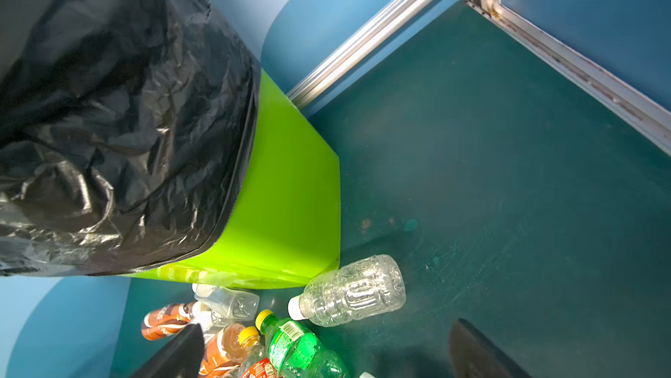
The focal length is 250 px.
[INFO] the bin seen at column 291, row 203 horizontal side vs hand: Left.
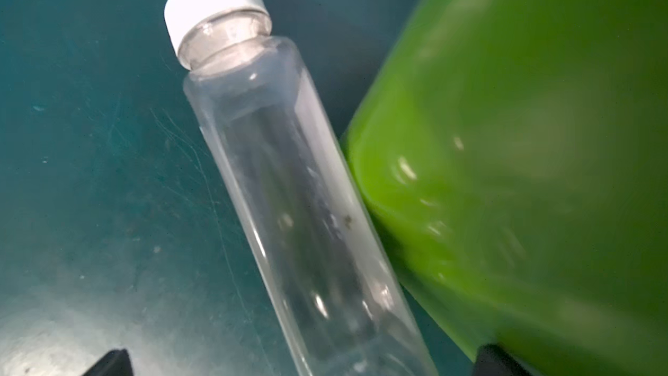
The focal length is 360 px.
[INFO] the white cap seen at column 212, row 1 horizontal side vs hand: Left.
